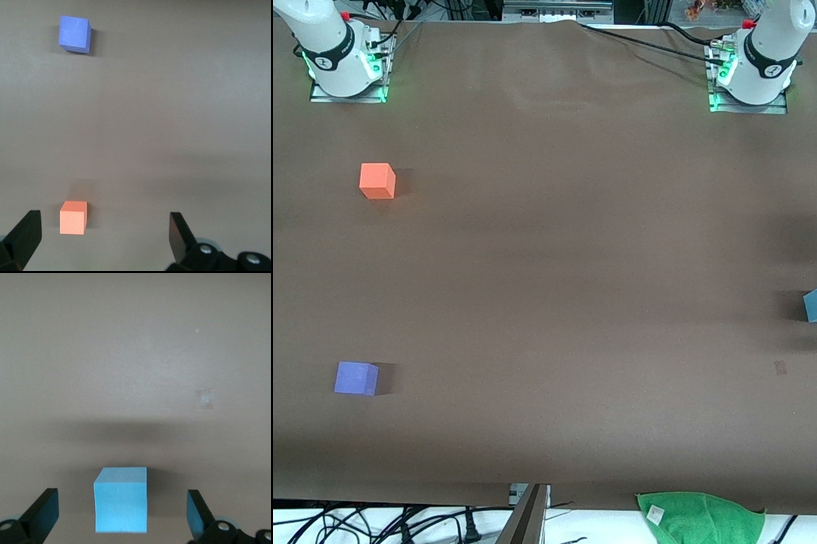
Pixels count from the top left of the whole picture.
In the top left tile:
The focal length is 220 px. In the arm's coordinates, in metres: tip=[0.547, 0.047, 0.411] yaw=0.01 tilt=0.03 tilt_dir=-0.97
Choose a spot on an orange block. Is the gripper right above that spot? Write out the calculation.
Orange block: pixel (73, 218)
Spot straight below the gripper: (113, 136)
Offset right in the image ≈ -0.103 m
Offset up in the image ≈ -0.199 m
Image right, in the arm's axes = (cos(yaw), sin(yaw)) = (cos(0.01), sin(0.01)) = (1.000, 0.010)
Image up, in the arm's axes = (-sin(yaw), cos(yaw)) = (-0.010, 1.000)
Move = offset right × image right + offset up × image up = -0.103 × (1.000, 0.010) + (-0.199) × (-0.010, 1.000) = (-0.101, -0.200) m
New position = tip + move = (0.547, 0.047) + (-0.101, -0.200) = (0.446, -0.153) m
Length of the move = √((-0.101)² + (-0.200)²) = 0.224 m
Lined up (within 0.02 m)? 0.224 ≥ 0.02, so no
